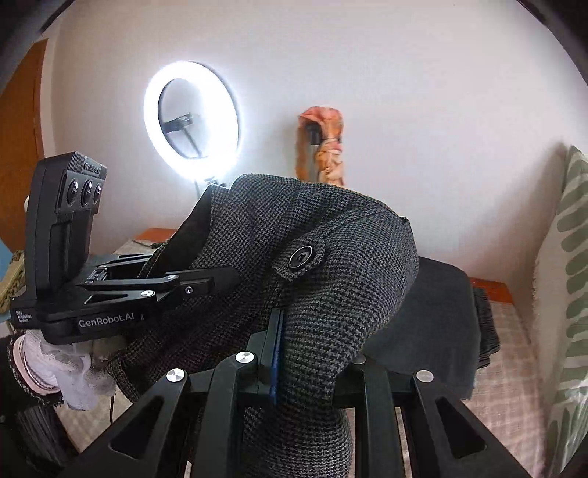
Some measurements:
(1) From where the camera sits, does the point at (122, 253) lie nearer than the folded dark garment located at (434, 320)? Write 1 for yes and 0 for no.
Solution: 0
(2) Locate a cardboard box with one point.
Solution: no cardboard box visible
